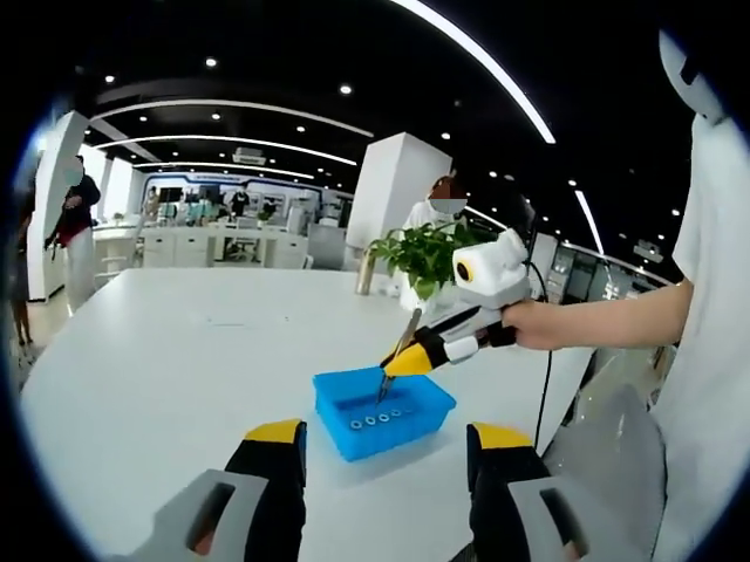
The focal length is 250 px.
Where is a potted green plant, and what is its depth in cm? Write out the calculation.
Pixel: (420, 252)
Edge pixels: (413, 228), (447, 286)
Size in the image = sqrt((447 - 413)**2 + (286 - 228)**2) = 67 px
Actual size ~ 21.6 cm
Depth = focal length * actual size / size in the image = 250 * 21.6 / 67 = 80.6 cm
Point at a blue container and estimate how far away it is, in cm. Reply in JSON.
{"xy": [345, 410], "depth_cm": 32.8}
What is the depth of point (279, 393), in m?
0.329
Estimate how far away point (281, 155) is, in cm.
393.4
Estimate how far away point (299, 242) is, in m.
2.564
